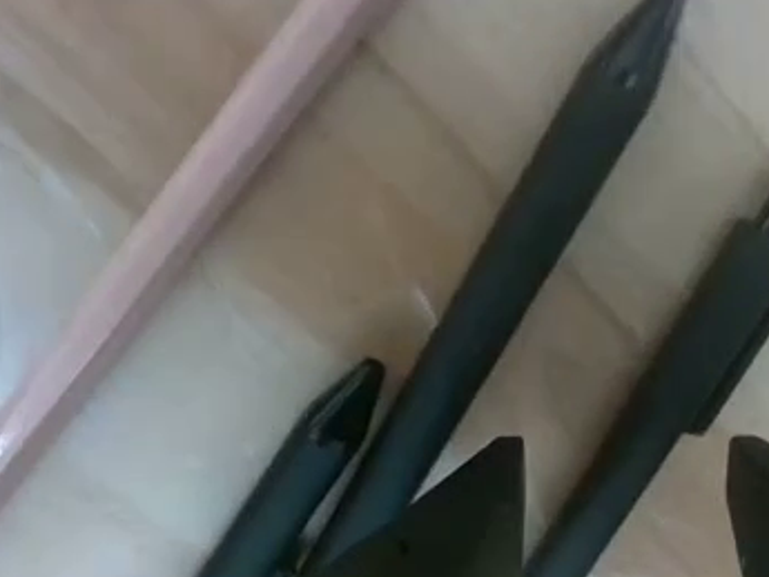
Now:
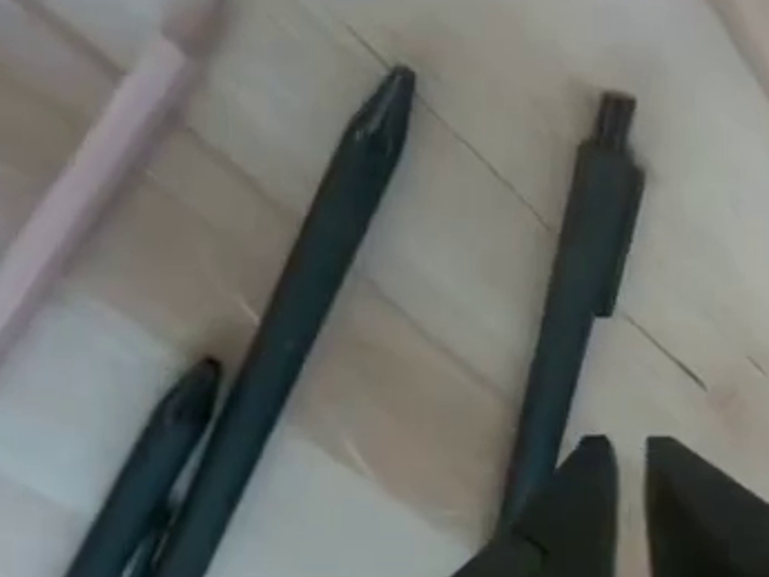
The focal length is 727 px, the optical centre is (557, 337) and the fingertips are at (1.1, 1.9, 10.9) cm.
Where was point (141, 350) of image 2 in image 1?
[289, 346]
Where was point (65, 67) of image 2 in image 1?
out of view
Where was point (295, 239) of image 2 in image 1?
[497, 216]
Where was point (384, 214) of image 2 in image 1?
[619, 183]
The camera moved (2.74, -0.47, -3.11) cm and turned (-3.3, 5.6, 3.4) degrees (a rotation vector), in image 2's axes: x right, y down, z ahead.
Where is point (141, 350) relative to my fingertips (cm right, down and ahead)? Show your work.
Match in image 1: (289, 346)
Lens distortion: small
Corrected for the turn = (289, 346) rotated by (3.3, -5.6, -3.4) degrees = (205, 322)
Shift in x = 205 - 141 = 64 px
Pixels from centre = 205 - 557 = -352 px
Depth = (focal length × move right - pixels from centre × move ahead) / shift = (727 × 2.74 - (-352) × (-3.11)) / 64 = (1991.98 - 1094.72) / 64 = 897.26 / 64 = 14.0 cm
Right of the camera = (x - centre x) × depth / focal length = (141 - 557) × 14.0 / 727 = -8.0 cm
Down from the camera = (y - centre y) × depth / focal length = (350 - 337) × 14.0 / 727 = 0.3 cm
Offset = (right, down, depth) - fingertips = (-8.0, 0.3, 14.0) - (1.1, 1.9, 10.9) = (-9.1, -1.6, 3.1) cm
If I closed now, would that point be between the fingertips? no
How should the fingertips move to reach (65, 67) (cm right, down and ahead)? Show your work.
Match in image 1: out of view, so can't triangulate
Depth by eye ≈ 11.0 cm
Right of the camera ≈ -7.6 cm
Down from the camera ≈ -4.1 cm
Offset = (right, down, depth) - fingertips = (-7.6, -4.1, 11.0) - (1.1, 1.9, 10.9) = (-8.7, -6.0, 0.1) cm
If I closed now, would that point be between the fingertips? no
